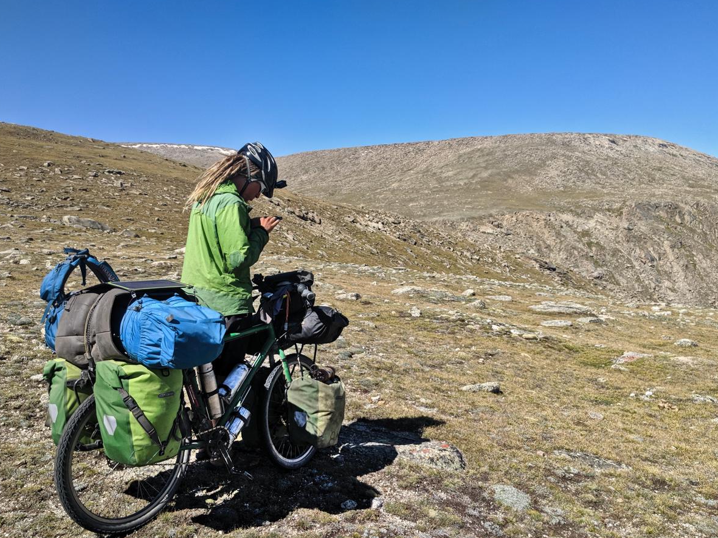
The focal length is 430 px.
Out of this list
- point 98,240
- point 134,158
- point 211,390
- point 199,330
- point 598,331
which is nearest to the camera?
point 199,330

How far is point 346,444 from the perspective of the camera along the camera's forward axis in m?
6.45

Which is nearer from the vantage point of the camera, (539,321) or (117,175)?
(539,321)

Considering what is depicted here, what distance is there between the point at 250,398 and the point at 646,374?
42.4 ft

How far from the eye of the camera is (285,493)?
503cm

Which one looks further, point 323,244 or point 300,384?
point 323,244

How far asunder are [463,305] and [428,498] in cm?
1723

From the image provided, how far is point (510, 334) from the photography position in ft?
53.8

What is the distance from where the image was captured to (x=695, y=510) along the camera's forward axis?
5.59 m

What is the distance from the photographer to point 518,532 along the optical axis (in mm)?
4776

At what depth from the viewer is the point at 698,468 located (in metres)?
6.99

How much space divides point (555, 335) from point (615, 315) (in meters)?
8.67

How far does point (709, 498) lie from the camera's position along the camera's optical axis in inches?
235

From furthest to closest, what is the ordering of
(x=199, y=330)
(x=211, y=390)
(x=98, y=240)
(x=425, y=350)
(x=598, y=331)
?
(x=98, y=240) → (x=598, y=331) → (x=425, y=350) → (x=211, y=390) → (x=199, y=330)

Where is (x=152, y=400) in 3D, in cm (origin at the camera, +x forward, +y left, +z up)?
(369, 175, -112)

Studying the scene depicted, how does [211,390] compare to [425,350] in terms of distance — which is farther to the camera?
[425,350]

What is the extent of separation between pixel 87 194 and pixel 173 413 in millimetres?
46167

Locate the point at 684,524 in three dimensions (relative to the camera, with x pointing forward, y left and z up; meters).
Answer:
(5.21, -4.04, -3.19)

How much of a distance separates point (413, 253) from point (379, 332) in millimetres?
43557

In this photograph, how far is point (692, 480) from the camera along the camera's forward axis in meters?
6.53

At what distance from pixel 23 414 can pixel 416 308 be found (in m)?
14.2

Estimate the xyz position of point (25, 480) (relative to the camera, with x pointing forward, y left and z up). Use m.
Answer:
(4.68, 3.56, -2.27)

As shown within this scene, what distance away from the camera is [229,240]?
14.4 ft
